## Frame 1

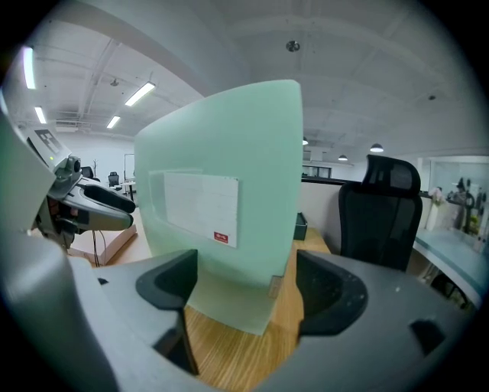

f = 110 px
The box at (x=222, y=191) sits 2.9 in from the camera.
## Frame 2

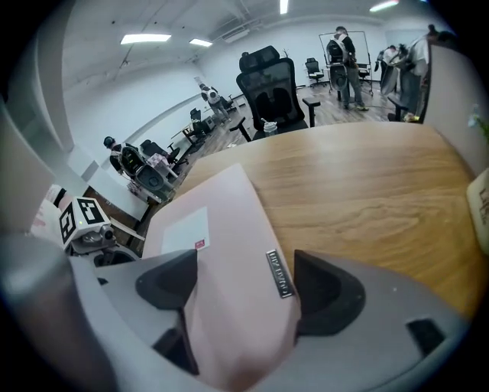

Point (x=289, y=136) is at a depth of 9.7 in.
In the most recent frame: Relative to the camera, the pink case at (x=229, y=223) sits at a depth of 4.6 in.
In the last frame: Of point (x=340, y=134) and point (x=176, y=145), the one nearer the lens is point (x=340, y=134).
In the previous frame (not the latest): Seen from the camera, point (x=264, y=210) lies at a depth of 2.9 in.
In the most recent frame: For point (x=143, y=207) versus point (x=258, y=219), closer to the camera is point (x=258, y=219).
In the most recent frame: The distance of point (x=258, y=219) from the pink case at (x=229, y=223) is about 1.3 in.
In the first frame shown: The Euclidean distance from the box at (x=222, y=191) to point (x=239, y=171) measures 0.7 in.
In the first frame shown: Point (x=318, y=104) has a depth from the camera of 98.1 in.
